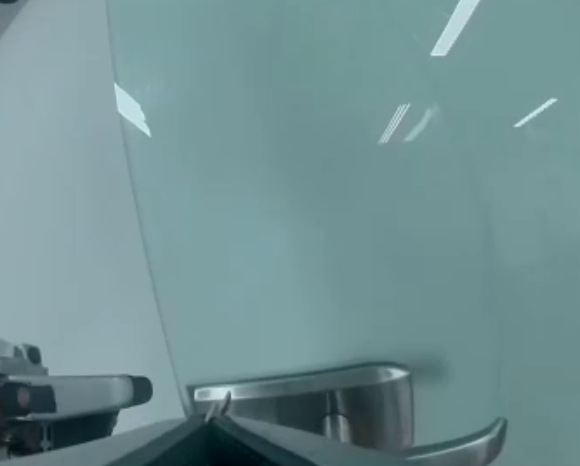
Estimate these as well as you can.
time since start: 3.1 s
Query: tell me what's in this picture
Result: a smooth greenish glass panel with light reflections on it and a silver metal handle near the bottom, with dark gripper parts poking in at the lower edge.
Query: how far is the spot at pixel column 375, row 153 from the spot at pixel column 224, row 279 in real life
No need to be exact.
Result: 6 inches
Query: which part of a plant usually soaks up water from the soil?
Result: the roots
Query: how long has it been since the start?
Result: it's been 3.1 seconds since the start.
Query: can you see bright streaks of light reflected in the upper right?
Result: yes, there are some
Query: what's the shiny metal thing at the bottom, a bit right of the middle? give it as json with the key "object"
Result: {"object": "lever handle"}
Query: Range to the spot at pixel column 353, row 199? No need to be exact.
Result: 8 inches
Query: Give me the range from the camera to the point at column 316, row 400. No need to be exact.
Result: 6 inches
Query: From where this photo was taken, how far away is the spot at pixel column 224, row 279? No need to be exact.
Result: 8 inches
